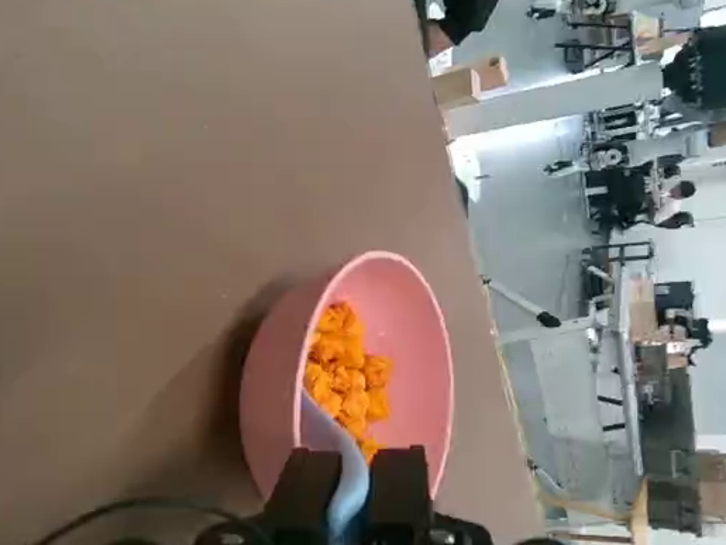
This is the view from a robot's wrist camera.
Checking the surface at x=347, y=368 against the surface at x=565, y=513, the one with less depth is the surface at x=347, y=368.
Between the surface at x=279, y=210 and the surface at x=395, y=176, the one more in the foreground is the surface at x=279, y=210.
The distance between the camera and the surface at x=217, y=406 comes out to 22.9 cm.
The distance between the camera and the surface at x=654, y=416 comes out to 242.0 cm.
